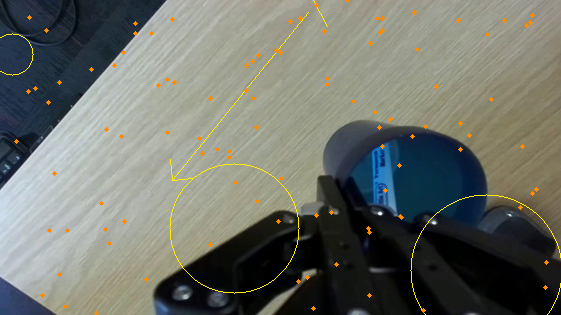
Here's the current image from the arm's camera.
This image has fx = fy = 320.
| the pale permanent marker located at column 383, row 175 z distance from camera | 0.183 meters |
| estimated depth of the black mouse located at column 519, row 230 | 0.336 meters |
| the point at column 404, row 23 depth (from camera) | 0.300 meters |
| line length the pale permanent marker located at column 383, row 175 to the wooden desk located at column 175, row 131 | 0.208 meters |
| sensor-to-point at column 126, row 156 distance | 0.314 meters |
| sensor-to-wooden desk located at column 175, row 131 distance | 0.311 meters |
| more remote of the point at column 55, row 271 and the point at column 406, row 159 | the point at column 55, row 271 |
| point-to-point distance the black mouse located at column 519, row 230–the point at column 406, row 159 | 0.233 meters |
